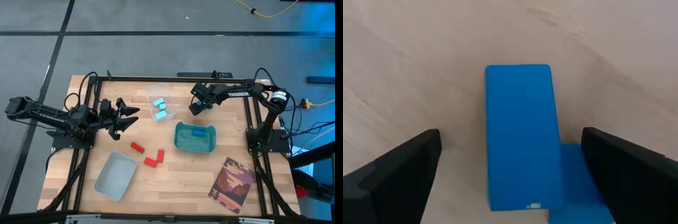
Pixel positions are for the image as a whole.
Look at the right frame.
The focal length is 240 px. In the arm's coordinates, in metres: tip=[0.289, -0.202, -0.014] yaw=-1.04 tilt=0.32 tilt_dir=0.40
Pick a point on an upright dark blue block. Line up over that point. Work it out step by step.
Upright dark blue block: at (519, 136)
Spot straight below the gripper: (512, 138)
Error right in the picture ≈ 0.000 m
Error up in the picture ≈ 0.006 m
Picture right, in the arm's axes = (cos(yaw), sin(yaw)) = (cos(-1.04), sin(-1.04)) = (0.506, -0.862)
Picture up, in the arm's axes = (-sin(yaw), cos(yaw)) = (0.862, 0.506)
Move = error right × picture right + error up × picture up = 0.000 × (0.506, -0.862) + 0.006 × (0.862, 0.506) = (0.005, 0.003) m
Target = tip + move = (0.289, -0.202) + (0.005, 0.003) = (0.294, -0.199) m
Distance to move = √(0.005² + 0.003²) = 0.006 m
Lined up before the move (within 0.02 m)? 0.006 < 0.02, so yes
